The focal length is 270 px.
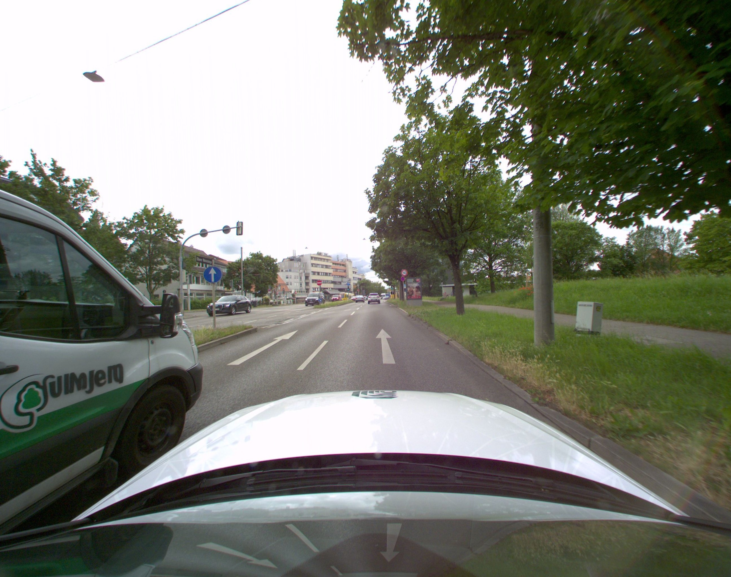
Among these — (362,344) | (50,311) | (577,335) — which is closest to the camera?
(50,311)

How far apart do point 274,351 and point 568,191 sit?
6545 mm

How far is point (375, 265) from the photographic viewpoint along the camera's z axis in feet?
116

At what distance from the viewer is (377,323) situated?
1213cm

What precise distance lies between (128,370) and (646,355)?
7160mm

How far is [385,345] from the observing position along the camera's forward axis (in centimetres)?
739

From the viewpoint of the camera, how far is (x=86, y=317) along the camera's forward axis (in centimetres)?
171

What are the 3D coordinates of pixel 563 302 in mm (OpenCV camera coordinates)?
(8983, 699, 12754)

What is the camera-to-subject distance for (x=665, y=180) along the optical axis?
2744 millimetres

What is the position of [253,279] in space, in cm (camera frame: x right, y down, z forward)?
(-2207, -147, 5166)

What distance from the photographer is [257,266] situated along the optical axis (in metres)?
53.8

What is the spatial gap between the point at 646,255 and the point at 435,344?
2267 inches

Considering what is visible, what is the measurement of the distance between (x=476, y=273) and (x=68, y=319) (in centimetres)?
2906

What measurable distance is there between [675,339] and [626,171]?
403 cm

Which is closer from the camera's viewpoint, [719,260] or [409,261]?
[409,261]

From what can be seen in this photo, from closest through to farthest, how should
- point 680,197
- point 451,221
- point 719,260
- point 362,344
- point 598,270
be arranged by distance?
1. point 680,197
2. point 362,344
3. point 451,221
4. point 719,260
5. point 598,270

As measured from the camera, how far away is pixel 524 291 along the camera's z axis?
17419mm

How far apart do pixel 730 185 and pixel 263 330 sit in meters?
11.4

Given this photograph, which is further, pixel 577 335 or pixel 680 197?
pixel 577 335

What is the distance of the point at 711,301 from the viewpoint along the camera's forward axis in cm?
791

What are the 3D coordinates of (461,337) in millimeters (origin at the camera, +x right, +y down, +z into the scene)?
(2406, 1343, 7265)

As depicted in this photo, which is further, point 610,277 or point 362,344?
point 610,277

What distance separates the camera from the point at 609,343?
5322mm
